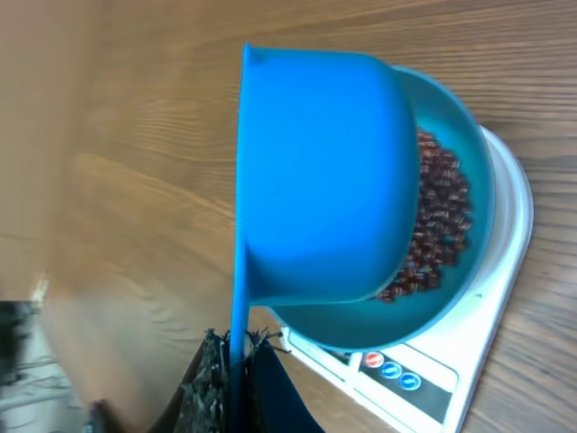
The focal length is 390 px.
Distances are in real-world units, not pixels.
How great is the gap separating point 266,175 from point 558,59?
260 mm

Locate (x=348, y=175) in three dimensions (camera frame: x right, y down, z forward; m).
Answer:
(0.015, -0.011, 0.105)

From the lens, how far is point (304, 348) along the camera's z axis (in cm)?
34.3

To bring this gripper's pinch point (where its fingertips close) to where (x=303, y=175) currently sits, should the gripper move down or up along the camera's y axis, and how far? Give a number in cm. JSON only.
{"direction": "up", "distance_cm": 4.5}

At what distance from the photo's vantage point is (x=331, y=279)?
0.355 ft

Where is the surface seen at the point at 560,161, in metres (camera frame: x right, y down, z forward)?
(0.167, -0.034, 0.259)

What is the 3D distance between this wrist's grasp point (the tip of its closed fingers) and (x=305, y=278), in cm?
2.6

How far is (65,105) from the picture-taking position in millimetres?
819

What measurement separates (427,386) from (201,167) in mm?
363

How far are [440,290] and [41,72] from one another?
0.871m

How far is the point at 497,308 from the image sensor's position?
250 mm

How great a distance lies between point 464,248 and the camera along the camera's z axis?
243 millimetres

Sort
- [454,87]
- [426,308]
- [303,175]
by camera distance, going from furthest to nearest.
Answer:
[454,87] > [426,308] > [303,175]

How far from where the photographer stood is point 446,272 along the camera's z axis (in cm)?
25.2

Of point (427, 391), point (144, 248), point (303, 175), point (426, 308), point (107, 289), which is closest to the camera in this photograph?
point (303, 175)

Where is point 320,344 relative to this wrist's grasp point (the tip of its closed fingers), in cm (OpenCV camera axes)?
(2.8, 4.0, 13.5)

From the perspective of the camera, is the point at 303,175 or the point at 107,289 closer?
the point at 303,175

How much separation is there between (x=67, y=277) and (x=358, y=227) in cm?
83.0

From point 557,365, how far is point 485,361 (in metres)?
0.038

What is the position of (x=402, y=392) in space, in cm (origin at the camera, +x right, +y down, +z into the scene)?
(7.9, 12.3, 28.2)

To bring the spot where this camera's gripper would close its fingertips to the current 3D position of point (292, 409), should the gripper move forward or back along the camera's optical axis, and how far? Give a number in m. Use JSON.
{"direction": "back", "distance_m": 0.034}

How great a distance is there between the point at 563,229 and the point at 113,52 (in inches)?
32.47

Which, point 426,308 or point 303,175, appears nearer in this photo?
point 303,175

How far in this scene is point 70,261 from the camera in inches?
30.46

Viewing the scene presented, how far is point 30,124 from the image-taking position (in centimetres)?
77.6

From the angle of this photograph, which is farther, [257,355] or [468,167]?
[468,167]

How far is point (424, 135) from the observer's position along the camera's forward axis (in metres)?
0.264
